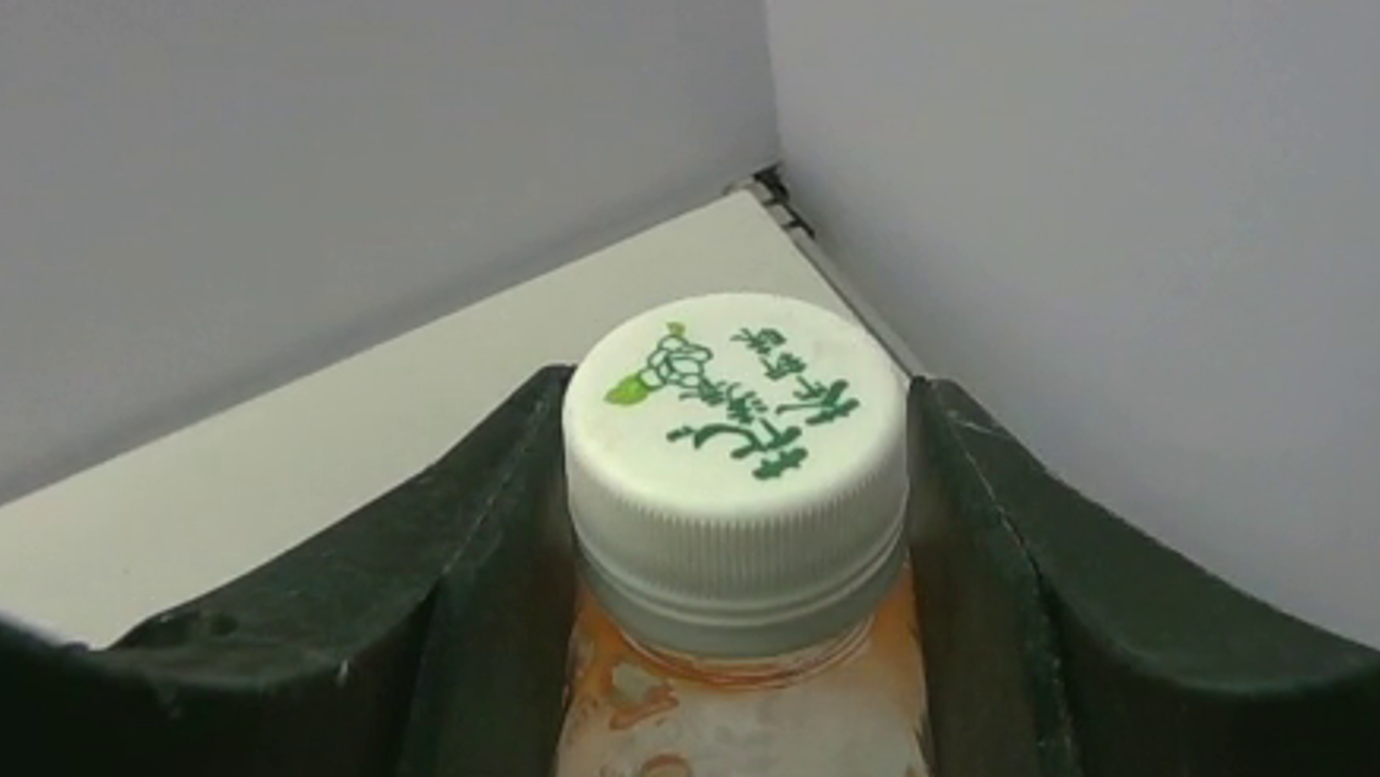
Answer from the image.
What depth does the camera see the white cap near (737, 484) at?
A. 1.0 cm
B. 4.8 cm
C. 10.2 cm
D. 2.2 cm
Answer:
C
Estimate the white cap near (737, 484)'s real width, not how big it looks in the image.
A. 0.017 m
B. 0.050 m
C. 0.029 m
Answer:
C
